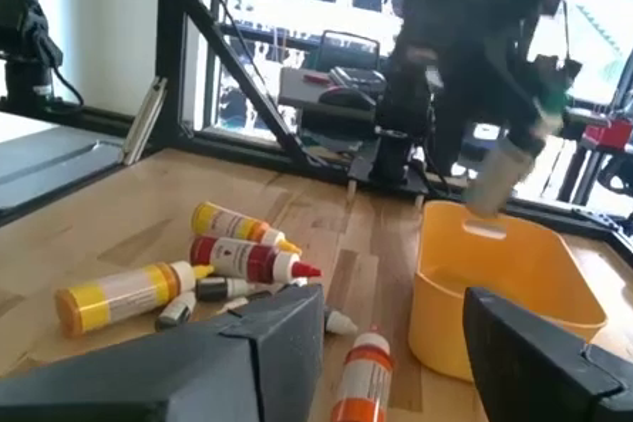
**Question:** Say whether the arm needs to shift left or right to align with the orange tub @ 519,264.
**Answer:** right

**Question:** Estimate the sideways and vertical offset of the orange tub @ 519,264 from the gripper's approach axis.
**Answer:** right 0.165 m, down 0.156 m

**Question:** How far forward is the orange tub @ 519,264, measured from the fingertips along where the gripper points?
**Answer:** around 0.351 m

